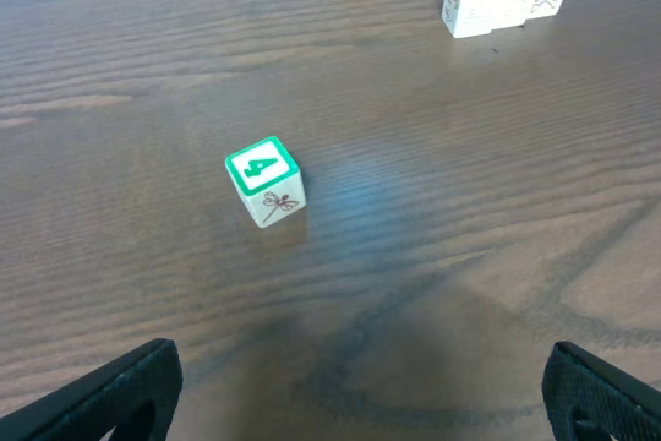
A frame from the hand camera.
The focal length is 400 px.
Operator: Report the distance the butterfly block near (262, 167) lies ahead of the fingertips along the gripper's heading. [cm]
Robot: about 11.9 cm
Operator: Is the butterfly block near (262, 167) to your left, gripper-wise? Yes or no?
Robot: yes
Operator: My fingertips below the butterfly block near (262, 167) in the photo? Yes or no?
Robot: yes
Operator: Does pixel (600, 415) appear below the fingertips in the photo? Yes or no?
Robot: yes
